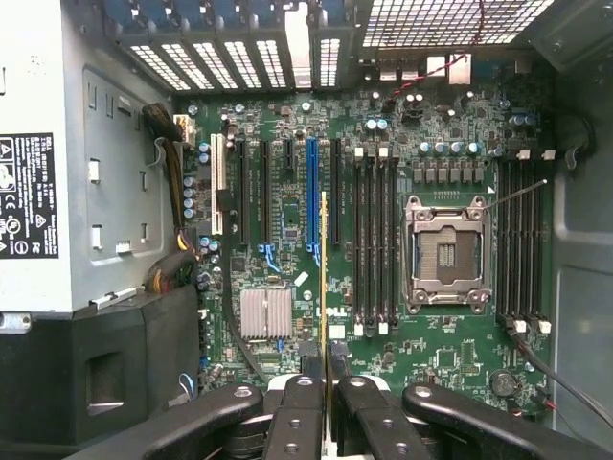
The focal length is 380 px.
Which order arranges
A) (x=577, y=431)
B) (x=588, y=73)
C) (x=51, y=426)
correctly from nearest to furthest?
(x=51, y=426) → (x=588, y=73) → (x=577, y=431)

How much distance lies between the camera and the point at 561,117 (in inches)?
12.30

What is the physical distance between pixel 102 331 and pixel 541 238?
0.340 metres

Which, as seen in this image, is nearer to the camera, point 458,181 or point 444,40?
point 444,40

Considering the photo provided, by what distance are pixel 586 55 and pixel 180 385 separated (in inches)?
14.12

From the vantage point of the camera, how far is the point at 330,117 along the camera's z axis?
329 mm

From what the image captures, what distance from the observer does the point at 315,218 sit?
327mm

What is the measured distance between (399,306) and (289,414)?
0.259 metres

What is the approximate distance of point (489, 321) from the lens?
0.330m

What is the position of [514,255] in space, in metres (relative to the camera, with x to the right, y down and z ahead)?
(0.181, 0.018, 0.325)

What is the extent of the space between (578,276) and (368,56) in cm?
24.2

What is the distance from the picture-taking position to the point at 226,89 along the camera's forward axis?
32.1 cm

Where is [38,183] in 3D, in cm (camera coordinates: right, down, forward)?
(-13.8, -2.6, 19.2)

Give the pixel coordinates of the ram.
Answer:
[324,267]

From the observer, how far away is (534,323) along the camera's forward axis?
313 millimetres

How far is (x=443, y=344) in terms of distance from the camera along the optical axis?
0.333m

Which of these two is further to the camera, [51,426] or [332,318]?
[332,318]

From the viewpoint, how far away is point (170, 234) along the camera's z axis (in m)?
0.325
